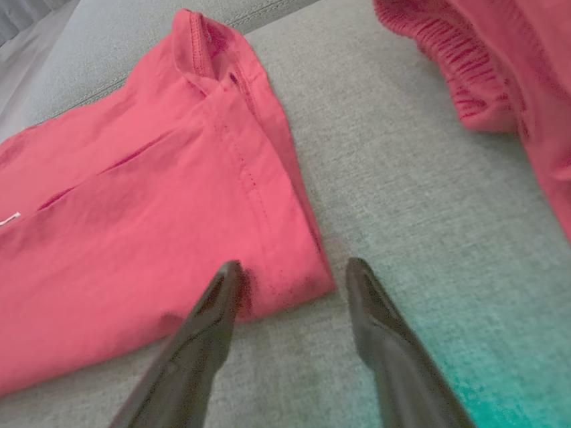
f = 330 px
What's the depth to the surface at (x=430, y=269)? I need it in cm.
9.2
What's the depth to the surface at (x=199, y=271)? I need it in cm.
11.1
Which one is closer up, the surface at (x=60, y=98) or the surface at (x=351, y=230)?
surface at (x=351, y=230)
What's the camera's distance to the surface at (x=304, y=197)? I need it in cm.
12.0
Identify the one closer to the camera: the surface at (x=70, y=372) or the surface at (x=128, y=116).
surface at (x=70, y=372)
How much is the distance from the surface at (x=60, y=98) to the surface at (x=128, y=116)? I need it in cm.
28.3
